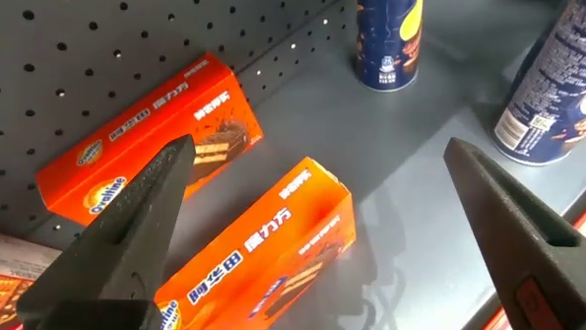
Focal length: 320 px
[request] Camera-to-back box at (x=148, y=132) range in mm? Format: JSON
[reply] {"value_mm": 247}
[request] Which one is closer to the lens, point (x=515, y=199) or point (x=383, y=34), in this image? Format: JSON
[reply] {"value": "point (x=515, y=199)"}
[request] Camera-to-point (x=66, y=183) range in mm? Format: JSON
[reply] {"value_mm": 238}
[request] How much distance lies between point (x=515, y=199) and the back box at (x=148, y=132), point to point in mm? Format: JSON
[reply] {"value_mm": 237}
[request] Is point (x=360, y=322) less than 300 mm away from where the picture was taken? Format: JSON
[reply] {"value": true}
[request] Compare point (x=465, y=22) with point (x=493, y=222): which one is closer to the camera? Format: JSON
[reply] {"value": "point (x=493, y=222)"}
